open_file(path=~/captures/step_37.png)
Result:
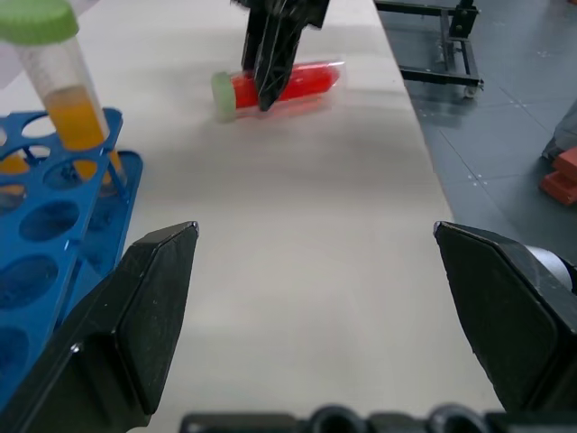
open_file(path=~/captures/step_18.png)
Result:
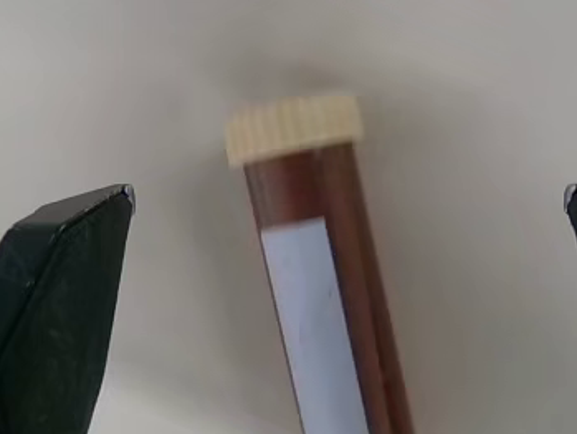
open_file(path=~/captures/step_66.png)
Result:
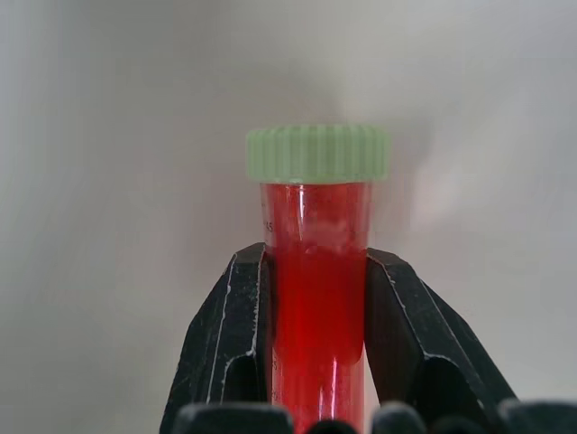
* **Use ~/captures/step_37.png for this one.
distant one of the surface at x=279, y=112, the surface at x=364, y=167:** the surface at x=279, y=112
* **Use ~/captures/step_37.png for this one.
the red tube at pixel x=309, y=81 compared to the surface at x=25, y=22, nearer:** the surface at x=25, y=22
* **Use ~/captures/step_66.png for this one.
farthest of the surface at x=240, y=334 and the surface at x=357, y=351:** the surface at x=357, y=351
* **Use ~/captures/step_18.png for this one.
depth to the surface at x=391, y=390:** 151 mm
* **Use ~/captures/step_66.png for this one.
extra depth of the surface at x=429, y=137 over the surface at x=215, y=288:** 41 mm
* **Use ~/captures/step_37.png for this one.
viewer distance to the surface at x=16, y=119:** 231 mm
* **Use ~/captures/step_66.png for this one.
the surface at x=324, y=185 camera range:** 77 mm
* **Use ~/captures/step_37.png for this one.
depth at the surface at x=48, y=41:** 165 mm
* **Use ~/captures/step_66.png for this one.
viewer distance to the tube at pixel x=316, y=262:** 80 mm
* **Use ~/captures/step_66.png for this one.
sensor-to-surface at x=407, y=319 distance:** 64 mm
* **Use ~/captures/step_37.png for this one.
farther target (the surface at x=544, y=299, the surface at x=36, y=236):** the surface at x=36, y=236
